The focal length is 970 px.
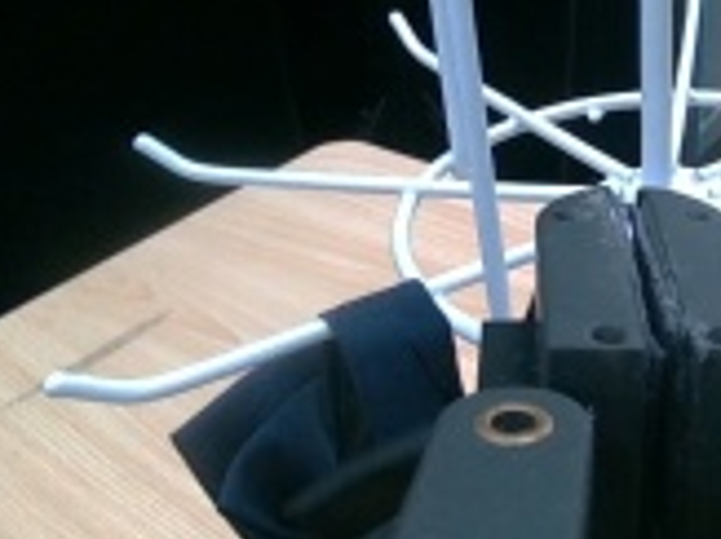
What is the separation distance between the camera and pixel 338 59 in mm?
1544

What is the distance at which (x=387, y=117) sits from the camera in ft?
5.349

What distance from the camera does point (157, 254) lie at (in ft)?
1.930

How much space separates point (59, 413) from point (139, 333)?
60 millimetres

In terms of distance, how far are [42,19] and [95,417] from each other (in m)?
0.855

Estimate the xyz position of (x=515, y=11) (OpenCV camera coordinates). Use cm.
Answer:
(23.4, -39.0, 141.9)

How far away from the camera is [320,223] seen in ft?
1.937

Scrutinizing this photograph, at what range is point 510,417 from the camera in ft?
0.234

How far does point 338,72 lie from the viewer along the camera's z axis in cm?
155.1

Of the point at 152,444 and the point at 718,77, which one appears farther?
the point at 718,77

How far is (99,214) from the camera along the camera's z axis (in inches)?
52.91

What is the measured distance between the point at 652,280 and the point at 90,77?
1257mm

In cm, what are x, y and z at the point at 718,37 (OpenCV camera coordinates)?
(63.0, -41.1, 160.0)

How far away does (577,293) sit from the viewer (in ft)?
0.287

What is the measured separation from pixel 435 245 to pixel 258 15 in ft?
3.135

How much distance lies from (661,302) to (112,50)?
127.2 centimetres

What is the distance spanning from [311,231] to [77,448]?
187 millimetres

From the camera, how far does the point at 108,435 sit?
1.507ft

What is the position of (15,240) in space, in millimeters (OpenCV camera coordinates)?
(-409, -37, 1275)
